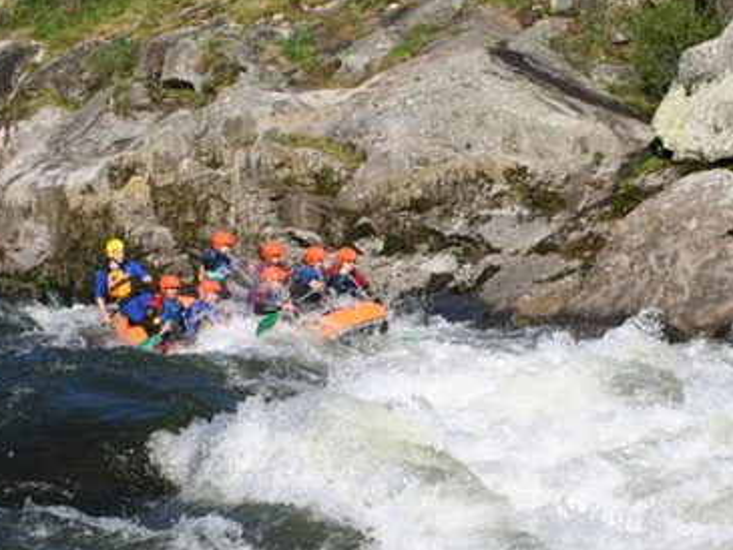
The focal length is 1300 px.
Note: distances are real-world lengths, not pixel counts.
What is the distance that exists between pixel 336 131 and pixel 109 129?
14.2 ft

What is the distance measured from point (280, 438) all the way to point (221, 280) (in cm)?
603

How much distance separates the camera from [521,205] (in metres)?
15.9

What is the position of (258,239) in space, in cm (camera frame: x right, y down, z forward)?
(-142, -46, 1713)

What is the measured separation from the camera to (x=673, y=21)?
711 inches

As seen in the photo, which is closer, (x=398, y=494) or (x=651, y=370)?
(x=398, y=494)

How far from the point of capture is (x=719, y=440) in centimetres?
887

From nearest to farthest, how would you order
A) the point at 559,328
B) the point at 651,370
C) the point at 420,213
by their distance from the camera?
1. the point at 651,370
2. the point at 559,328
3. the point at 420,213

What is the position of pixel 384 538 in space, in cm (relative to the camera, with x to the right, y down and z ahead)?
(11, 161, 786)

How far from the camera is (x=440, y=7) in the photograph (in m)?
20.8

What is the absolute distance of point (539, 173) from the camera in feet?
52.8

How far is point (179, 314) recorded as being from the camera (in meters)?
13.9

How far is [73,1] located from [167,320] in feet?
45.4

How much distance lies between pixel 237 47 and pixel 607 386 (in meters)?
12.1

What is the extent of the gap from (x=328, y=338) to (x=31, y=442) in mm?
4359

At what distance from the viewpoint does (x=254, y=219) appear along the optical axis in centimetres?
1737

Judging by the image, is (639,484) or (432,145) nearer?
(639,484)

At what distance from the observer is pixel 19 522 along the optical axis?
844cm

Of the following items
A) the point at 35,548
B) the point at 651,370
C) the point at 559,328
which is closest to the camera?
the point at 35,548

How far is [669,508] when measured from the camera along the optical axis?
7.73 m

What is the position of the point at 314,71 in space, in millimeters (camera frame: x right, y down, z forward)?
(-793, -3111, 19890)

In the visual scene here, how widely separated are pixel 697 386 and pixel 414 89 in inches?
327

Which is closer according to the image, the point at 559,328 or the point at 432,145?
the point at 559,328
